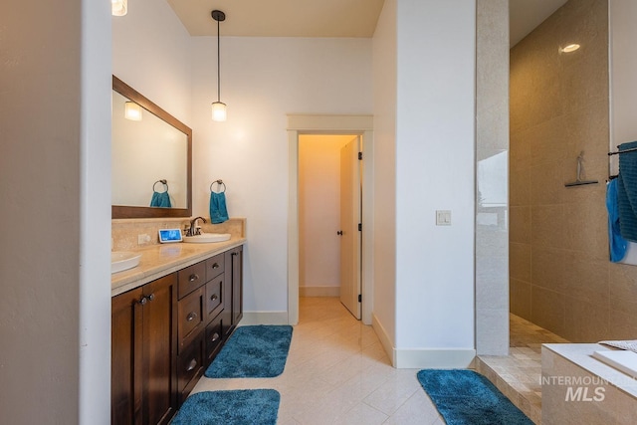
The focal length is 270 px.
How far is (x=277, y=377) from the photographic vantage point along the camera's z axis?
187 cm

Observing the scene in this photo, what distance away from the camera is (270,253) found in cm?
283

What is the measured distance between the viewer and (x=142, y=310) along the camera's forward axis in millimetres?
1136

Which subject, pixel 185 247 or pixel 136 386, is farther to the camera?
pixel 185 247

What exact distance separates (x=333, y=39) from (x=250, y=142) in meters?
1.41

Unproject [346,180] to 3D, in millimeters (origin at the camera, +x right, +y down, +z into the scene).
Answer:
(349, -392, 3279)

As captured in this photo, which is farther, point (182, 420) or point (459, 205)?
point (459, 205)

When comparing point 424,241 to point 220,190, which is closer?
point 424,241

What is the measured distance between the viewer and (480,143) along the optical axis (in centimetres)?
199

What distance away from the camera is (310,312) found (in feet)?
10.4

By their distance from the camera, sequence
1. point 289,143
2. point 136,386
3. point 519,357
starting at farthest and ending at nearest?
point 289,143 > point 519,357 > point 136,386

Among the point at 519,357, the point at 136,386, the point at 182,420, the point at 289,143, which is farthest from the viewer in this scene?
the point at 289,143

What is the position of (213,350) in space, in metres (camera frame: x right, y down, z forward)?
(-0.79, 1.04, 2.00)

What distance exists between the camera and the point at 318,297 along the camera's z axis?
12.4ft

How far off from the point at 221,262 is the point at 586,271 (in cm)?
291

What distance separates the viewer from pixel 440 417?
1.51 m

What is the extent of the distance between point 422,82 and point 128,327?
230cm

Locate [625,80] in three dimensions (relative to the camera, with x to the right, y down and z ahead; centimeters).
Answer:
(213, -92, 185)

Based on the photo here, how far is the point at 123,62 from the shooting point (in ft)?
5.99

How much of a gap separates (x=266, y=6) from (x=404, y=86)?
58.3 inches

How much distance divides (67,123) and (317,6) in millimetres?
2353

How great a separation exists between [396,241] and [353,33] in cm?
221

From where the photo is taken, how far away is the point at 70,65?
81cm
